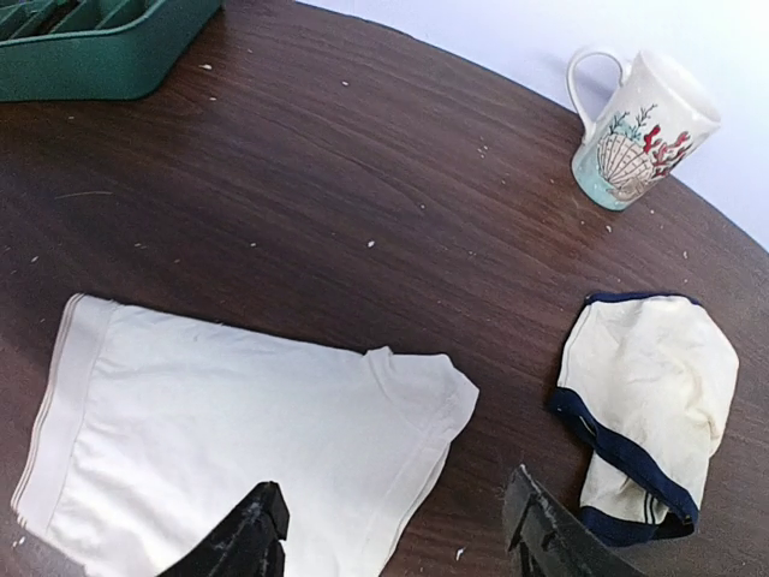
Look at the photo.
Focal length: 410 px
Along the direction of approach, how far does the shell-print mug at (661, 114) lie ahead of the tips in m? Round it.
0.22
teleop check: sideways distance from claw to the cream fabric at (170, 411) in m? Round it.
0.12 left
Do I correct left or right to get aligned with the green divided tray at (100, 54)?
left
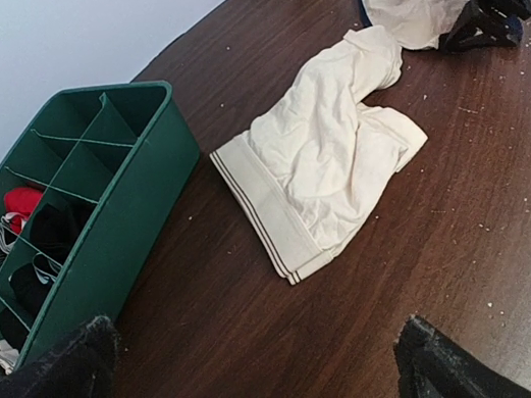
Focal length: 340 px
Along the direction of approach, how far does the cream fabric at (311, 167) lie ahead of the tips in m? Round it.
0.18
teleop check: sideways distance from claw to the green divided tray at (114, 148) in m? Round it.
0.14 left
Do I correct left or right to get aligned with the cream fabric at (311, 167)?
right
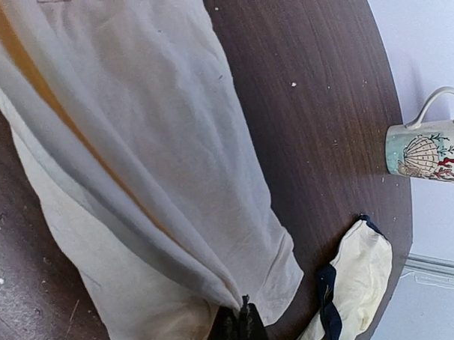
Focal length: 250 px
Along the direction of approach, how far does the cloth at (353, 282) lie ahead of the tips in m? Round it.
0.11
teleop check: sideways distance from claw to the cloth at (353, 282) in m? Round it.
0.13 right
